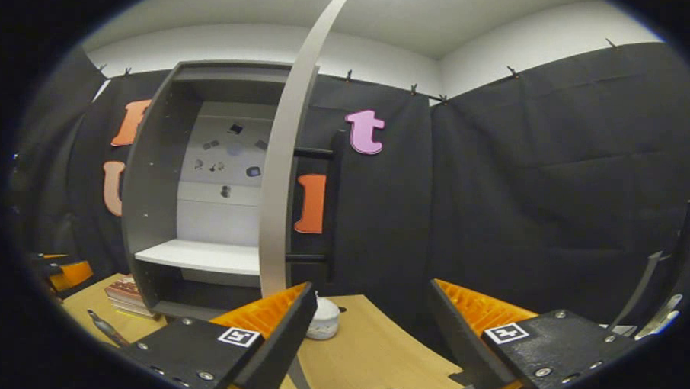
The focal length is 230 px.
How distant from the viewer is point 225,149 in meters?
0.714

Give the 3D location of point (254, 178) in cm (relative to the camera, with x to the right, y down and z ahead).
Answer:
(-31.2, -6.6, 74.8)

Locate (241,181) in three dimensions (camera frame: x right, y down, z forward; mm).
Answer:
(-360, -55, 733)

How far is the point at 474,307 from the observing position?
9.2 cm

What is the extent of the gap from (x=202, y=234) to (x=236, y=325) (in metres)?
0.756

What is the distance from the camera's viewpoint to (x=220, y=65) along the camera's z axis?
1.553 feet

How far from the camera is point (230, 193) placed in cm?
72.0

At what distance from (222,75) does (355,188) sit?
0.682m

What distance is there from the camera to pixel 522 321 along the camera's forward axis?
5.7cm

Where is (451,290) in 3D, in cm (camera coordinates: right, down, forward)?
(6.6, 6.9, 12.2)

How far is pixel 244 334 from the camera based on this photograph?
69mm

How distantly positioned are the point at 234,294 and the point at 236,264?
0.291 metres

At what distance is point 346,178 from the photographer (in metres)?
0.904

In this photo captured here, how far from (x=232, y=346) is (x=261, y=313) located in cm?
4.2

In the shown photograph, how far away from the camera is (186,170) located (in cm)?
66.1

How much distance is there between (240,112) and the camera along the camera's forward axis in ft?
2.378
